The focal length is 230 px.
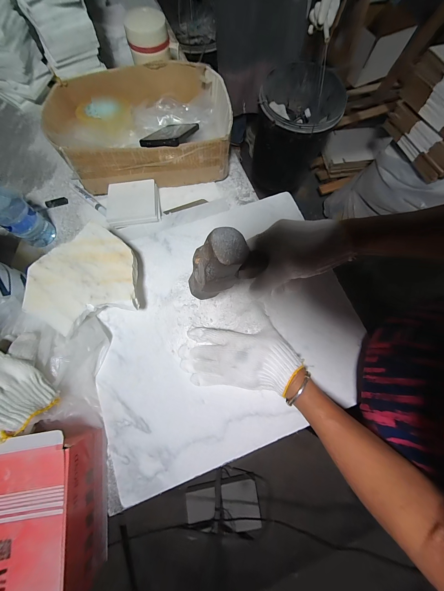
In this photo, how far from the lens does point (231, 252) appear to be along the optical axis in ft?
0.697

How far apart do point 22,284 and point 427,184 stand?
4.205ft

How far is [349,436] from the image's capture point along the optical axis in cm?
26.2

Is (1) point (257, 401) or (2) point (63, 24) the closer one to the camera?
(1) point (257, 401)

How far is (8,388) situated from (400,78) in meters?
2.429

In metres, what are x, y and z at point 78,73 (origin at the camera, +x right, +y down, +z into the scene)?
(-0.318, -0.494, 0.509)

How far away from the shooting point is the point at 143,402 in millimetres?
368

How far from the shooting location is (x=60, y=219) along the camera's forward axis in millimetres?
513

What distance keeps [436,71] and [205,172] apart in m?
0.858

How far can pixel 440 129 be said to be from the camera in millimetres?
760

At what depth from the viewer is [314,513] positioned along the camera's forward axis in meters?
1.030

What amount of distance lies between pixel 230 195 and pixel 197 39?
1.084 meters

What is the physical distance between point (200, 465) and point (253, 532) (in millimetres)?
912

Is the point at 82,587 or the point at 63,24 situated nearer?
the point at 82,587

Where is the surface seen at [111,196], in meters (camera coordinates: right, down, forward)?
(-0.235, -0.210, 0.485)

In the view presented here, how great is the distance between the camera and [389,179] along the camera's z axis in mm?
977

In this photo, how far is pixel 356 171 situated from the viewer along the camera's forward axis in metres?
1.346

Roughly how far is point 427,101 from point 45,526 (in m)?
1.377

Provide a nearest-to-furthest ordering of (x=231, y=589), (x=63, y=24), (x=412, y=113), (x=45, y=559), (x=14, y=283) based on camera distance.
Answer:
(x=45, y=559) < (x=14, y=283) < (x=63, y=24) < (x=412, y=113) < (x=231, y=589)

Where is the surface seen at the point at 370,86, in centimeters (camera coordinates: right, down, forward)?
(105.6, -149.1, 162.9)

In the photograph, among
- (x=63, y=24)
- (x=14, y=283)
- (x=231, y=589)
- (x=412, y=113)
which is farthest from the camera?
(x=231, y=589)

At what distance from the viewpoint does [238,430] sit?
0.358 metres

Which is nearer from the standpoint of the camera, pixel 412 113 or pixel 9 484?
pixel 9 484
